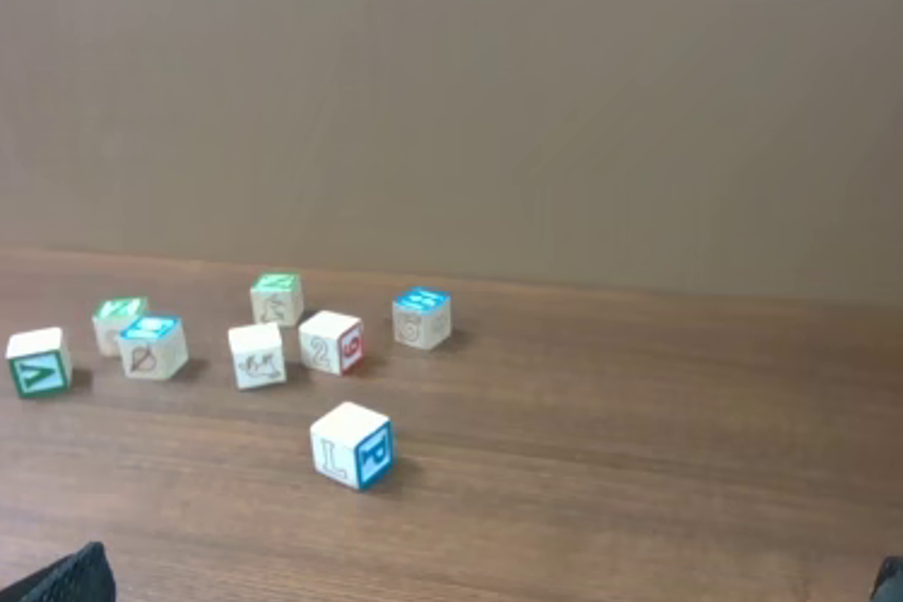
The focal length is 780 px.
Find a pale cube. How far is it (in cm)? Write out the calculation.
Location: (335, 331)
Opposite edges: (331, 311), (331, 372)
Size in the image = 372 - 311 = 61 px
Physical size: about 4.0 cm
Distance from the camera = focal length * physical size / size in the image = 780 * 4.0 / 61 = 51.1 cm
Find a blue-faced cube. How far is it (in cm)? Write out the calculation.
Location: (350, 432)
Opposite edges: (352, 403), (352, 487)
Size in the image = 487 - 403 = 84 px
Physical size: about 4.4 cm
Distance from the camera = focal length * physical size / size in the image = 780 * 4.4 / 84 = 40.9 cm
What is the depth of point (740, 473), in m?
0.416
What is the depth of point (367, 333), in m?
0.562
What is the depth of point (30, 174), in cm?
69.0
